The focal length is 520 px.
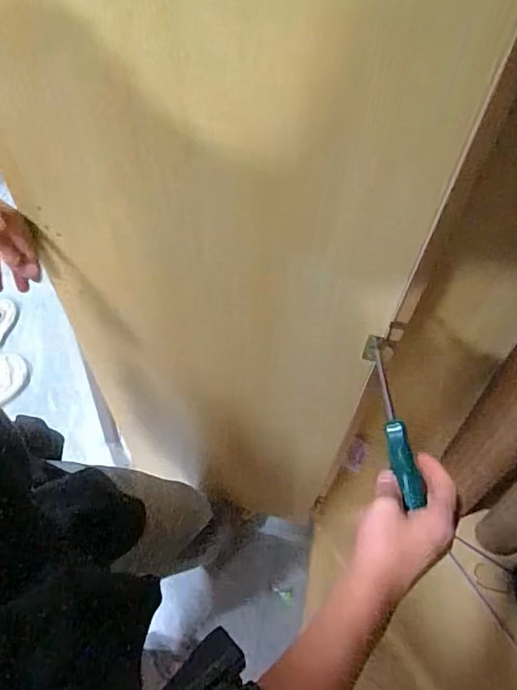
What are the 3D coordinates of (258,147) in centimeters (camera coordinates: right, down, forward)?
(0.0, -15.3, 40.6)

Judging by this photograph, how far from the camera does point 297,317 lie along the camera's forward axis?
57.6 centimetres

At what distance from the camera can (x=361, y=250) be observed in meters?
0.47

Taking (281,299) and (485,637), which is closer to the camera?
(281,299)

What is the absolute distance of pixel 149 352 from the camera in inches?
28.39

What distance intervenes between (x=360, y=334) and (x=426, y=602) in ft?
2.76

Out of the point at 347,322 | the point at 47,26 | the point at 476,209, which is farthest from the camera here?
the point at 476,209

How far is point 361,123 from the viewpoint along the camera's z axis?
37.4 cm

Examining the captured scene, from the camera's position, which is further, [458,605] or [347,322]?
[458,605]

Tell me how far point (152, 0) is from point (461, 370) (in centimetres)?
80.6

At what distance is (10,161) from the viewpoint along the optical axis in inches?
20.21

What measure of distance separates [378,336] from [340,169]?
0.663 ft

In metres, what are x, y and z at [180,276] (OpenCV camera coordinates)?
(-0.085, -0.075, 0.572)

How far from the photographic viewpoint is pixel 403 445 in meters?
0.48

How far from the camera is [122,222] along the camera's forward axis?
0.53 meters

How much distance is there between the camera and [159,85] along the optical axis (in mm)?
388

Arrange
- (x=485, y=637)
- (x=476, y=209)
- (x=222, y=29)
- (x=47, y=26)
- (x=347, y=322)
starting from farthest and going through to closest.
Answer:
(x=485, y=637) > (x=476, y=209) > (x=347, y=322) > (x=47, y=26) > (x=222, y=29)

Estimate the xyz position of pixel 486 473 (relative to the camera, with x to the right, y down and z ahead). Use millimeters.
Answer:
(438, 248, 1005)

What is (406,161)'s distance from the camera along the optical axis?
0.39 meters

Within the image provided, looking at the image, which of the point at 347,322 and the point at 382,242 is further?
the point at 347,322

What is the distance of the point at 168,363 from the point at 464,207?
45.9 centimetres

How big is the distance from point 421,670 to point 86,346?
92.4 centimetres

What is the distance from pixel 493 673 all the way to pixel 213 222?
40.73 inches
